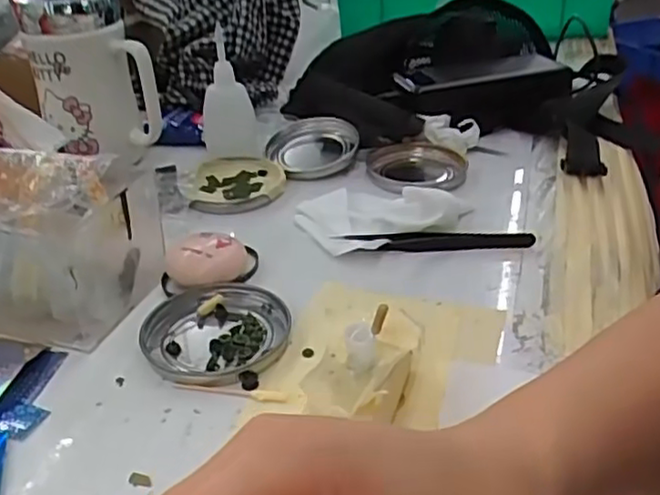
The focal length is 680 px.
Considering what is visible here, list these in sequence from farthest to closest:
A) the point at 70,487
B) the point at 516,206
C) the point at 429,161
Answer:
the point at 429,161
the point at 516,206
the point at 70,487

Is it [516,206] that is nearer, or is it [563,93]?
[516,206]

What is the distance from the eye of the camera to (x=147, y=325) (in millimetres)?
378

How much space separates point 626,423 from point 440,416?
103 mm

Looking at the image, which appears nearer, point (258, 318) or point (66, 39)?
point (258, 318)

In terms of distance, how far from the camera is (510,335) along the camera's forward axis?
36.8 centimetres

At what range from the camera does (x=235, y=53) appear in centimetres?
65.8

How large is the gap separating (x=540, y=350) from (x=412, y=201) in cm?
14.0

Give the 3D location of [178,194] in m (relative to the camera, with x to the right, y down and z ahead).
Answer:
(-0.113, -0.040, 0.510)

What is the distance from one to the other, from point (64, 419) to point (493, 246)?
275 millimetres

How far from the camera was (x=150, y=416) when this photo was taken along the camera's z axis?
32.4 centimetres

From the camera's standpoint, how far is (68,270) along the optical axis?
340 millimetres

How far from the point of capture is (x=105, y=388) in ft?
1.119

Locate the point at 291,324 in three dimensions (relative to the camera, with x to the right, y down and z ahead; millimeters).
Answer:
(-21, 43, 379)

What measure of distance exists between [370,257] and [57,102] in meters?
0.278

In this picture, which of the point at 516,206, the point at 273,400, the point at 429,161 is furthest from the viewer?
the point at 429,161

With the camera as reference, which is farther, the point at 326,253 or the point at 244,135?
the point at 244,135

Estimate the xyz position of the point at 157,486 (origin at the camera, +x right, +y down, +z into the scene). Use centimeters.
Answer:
(-7.3, 10.2, 28.9)

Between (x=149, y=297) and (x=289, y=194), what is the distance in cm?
14.9

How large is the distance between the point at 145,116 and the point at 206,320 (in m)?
0.251

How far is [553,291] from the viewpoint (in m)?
0.397

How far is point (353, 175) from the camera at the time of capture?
55.2cm

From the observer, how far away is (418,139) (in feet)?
1.904
